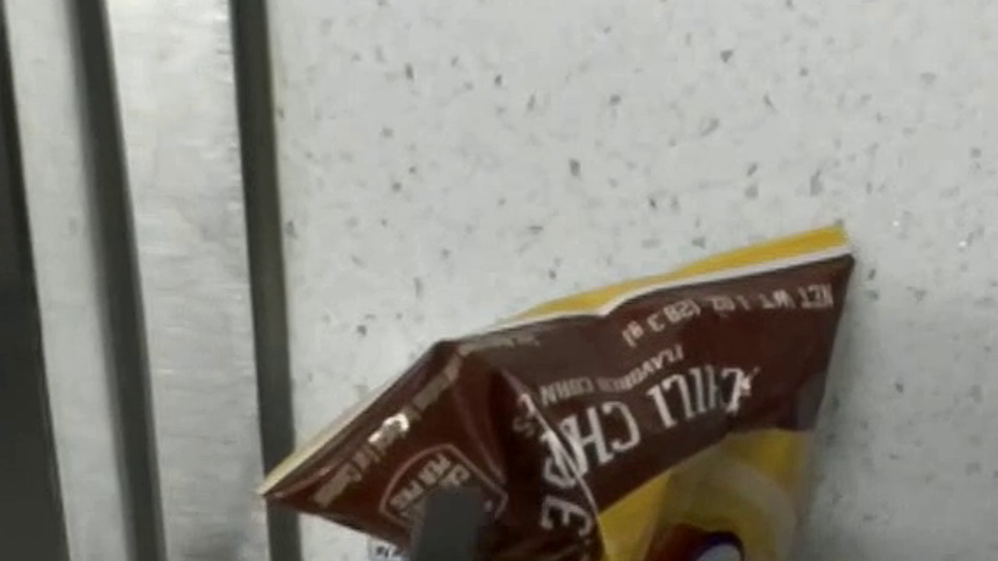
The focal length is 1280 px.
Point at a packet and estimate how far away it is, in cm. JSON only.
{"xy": [622, 410], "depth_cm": 22.0}
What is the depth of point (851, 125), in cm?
25.0
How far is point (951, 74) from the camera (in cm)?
24.7
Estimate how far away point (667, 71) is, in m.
0.246
